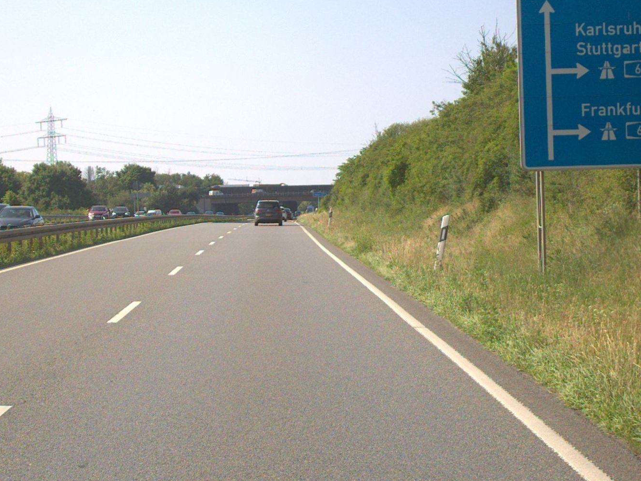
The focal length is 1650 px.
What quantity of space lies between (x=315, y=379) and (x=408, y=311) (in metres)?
7.96

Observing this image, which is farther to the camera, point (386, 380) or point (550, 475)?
point (386, 380)

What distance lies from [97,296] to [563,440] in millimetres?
15399

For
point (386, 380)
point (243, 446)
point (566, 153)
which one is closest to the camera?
point (243, 446)

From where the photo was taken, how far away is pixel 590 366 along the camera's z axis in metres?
12.6

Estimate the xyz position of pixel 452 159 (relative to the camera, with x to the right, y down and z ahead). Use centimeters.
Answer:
(502, -309, 6298)

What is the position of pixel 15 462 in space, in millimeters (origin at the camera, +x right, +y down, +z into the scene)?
(-1733, 1254, 9337)

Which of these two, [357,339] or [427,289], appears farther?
[427,289]

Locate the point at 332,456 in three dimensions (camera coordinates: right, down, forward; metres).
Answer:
(0.07, 1.28, 9.79)

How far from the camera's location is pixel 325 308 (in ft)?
72.6

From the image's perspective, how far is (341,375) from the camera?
13.9 metres

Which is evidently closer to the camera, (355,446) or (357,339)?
(355,446)

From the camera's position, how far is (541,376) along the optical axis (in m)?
13.7

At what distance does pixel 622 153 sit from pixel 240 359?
14.9m

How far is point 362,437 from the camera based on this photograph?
10366 mm

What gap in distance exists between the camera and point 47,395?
12510mm

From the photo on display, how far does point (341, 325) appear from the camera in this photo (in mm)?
19161

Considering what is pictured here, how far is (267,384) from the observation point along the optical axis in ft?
43.3

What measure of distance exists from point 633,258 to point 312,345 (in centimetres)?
1016

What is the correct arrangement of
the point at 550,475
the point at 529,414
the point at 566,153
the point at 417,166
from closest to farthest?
the point at 550,475
the point at 529,414
the point at 566,153
the point at 417,166

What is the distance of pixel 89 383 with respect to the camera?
13155mm

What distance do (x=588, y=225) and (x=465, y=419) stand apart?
2207cm

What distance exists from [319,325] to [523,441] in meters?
9.00
